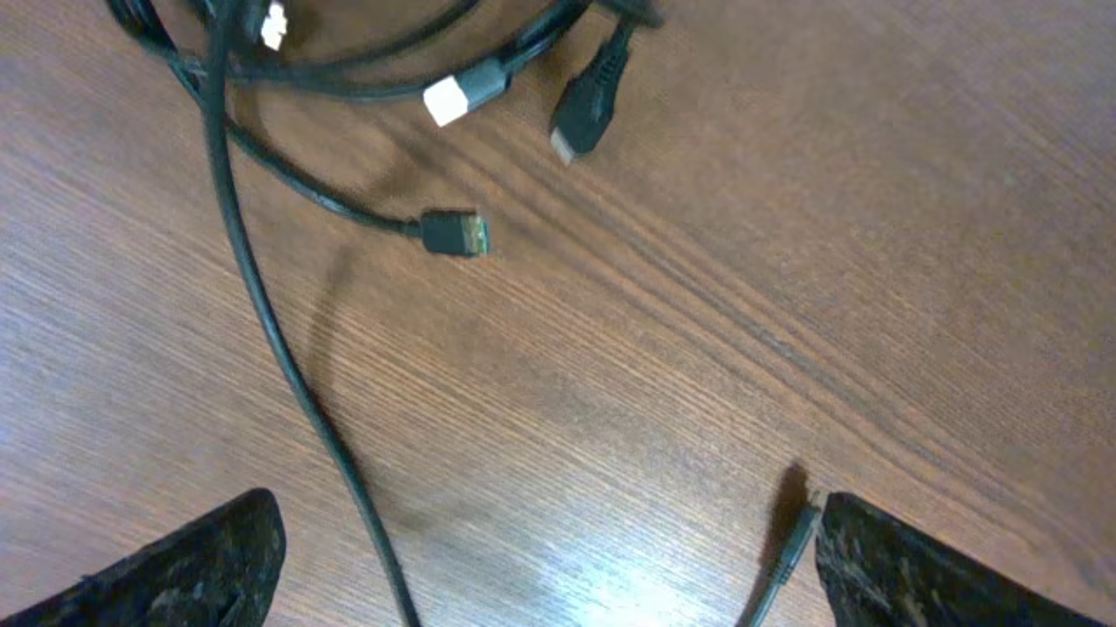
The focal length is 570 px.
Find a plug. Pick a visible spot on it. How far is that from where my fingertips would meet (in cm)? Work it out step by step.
Where the fingertips would meet: pixel (551, 519), depth ≈ 9.5 cm
Plug: pixel (450, 229), depth ≈ 20.3 cm
Forward = object depth - fingertip depth = 20.3 - 9.5 = 10.8 cm
Right of the fingertips ≈ -3.6 cm
Down from the fingertips ≈ -6.4 cm
Total distance = √(forward² + right² + down²) = √(10.8² + (-3.6)² + (-6.4)²) = 13.1 cm
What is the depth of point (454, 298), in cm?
22.7
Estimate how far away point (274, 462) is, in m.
0.213
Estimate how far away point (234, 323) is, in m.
0.209
